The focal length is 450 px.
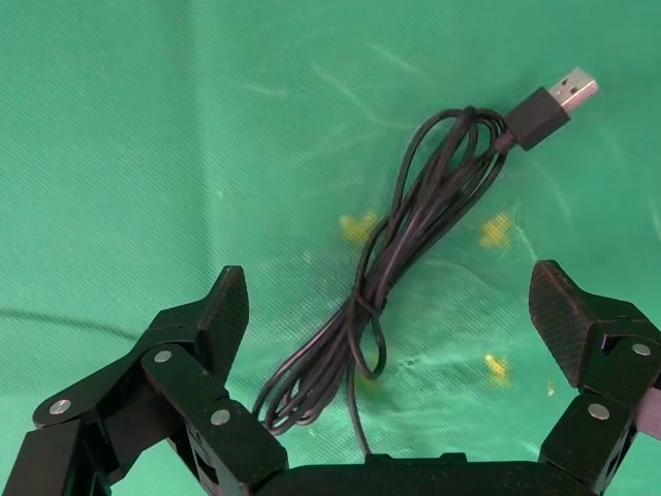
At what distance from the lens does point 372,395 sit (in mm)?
169

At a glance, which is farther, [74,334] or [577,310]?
[74,334]

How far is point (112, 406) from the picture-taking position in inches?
3.69

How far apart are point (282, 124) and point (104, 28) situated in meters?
0.06

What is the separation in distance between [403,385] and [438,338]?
0.02 m

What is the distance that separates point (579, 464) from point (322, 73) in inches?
5.31

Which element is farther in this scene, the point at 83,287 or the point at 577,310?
the point at 83,287

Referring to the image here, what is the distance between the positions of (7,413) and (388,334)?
0.14 metres

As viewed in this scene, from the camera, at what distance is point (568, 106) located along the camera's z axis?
14.8cm

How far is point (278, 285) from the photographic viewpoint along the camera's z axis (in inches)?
6.37

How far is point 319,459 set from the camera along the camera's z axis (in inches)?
6.70

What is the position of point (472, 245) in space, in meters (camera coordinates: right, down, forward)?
(0.053, -0.001, 0.166)

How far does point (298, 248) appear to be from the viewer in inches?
6.34

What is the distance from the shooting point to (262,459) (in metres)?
0.07

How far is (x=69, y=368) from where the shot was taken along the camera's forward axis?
159 millimetres

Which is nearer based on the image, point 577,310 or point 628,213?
point 577,310

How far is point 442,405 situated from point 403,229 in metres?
0.07

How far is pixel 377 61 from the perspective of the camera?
0.16 metres

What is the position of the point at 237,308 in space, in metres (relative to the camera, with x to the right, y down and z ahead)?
(-0.028, 0.018, 0.136)

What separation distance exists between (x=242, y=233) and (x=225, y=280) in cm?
3.0

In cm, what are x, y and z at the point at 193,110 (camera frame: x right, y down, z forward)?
(-4.5, -4.6, 15.3)
